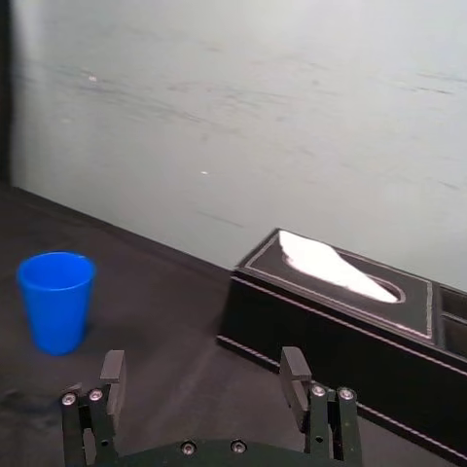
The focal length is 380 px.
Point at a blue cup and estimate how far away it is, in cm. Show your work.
Location: (54, 279)
Edge pixels: (56, 252), (56, 354)
Span in the image = 354 - 252 = 102 px
Actual span ≈ 9.6 cm
Depth = focal length × actual span / span in the image = 380 × 9.6 / 102 = 35.8 cm
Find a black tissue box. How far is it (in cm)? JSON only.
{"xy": [412, 354], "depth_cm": 29.6}
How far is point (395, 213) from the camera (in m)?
0.628
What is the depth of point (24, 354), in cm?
35.6
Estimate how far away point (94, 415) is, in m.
0.145
